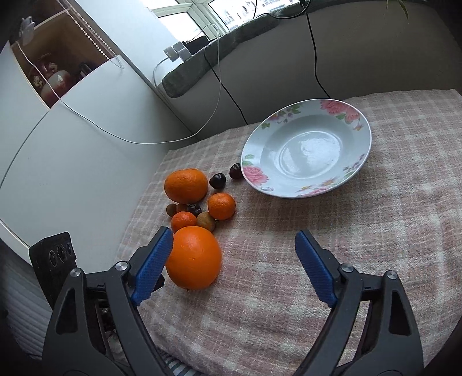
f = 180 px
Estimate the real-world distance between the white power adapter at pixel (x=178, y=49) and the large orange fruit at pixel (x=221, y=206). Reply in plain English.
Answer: It's about 18.9 inches.
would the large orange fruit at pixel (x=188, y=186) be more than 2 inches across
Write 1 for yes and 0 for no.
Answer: 1
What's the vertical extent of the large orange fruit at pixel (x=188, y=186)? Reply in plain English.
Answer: It stands 2.3 inches high.
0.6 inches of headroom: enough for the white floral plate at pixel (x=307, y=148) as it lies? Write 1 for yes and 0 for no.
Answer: 0
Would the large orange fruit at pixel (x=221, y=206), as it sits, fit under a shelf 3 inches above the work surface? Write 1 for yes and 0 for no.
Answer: 1
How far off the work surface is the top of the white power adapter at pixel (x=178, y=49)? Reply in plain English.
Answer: Its top is 10.3 inches up.
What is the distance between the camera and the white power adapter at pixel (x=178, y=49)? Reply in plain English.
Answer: About 15.8 inches.
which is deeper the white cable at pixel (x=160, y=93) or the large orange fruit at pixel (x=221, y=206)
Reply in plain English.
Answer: Looks like the white cable.
